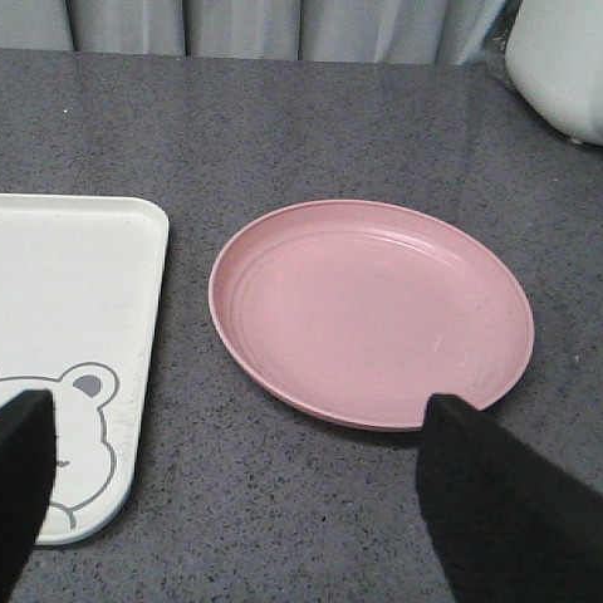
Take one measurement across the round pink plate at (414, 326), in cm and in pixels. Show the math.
Actual size ≈ 19.5 cm
Edge pixels: (211, 275), (529, 355)
Size in pixels = √((529 − 211)² + (355 − 275)²) = 328 px
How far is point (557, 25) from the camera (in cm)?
55.6
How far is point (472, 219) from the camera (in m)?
0.501
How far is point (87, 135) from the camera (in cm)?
58.1
